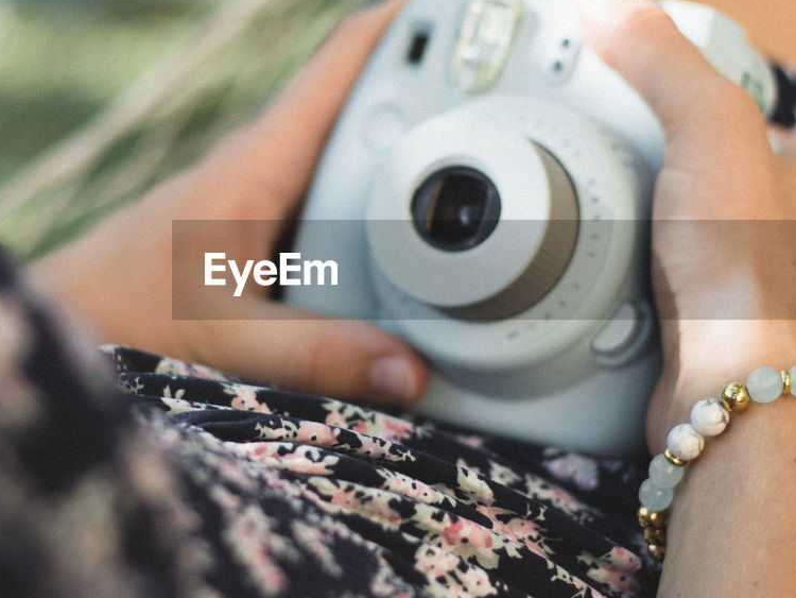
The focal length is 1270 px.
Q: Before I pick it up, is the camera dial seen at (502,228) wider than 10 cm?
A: no
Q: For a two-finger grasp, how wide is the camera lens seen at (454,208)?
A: about 2.3 cm
